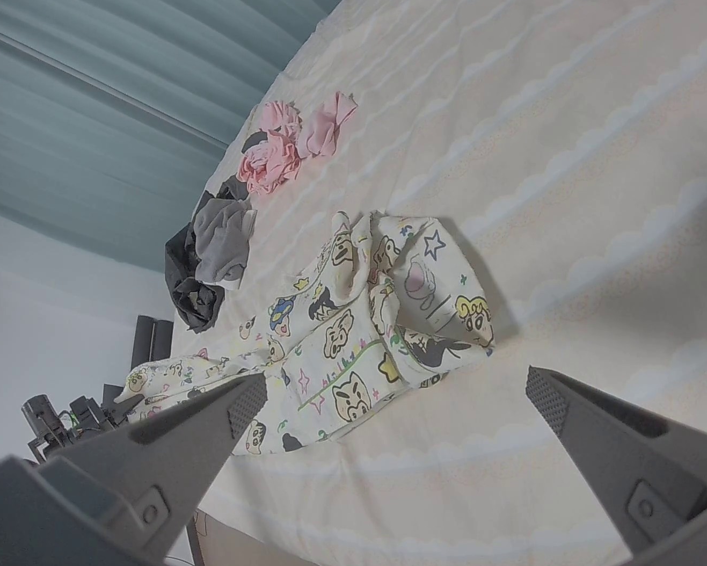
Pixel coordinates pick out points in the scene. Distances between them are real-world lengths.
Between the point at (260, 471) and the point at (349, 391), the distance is 10.8 inches.
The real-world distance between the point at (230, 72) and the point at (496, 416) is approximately 66.8 inches.
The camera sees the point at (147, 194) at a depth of 66.4 inches.
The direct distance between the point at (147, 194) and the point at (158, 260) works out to 31.0 inches.
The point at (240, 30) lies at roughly 38.2 inches from the camera.
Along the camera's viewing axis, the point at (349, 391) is 9.1 inches out.
